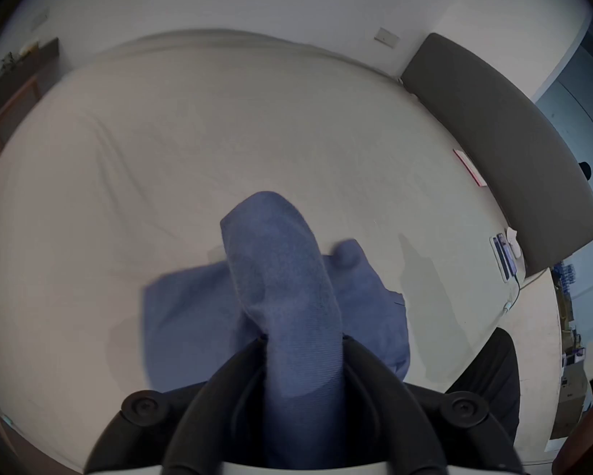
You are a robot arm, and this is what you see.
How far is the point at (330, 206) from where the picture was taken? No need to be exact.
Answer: Around 29 cm.
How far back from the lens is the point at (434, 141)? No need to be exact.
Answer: Estimated at 64 cm.
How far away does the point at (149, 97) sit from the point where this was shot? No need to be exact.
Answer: It's 30 cm away.
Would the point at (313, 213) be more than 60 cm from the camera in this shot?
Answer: no
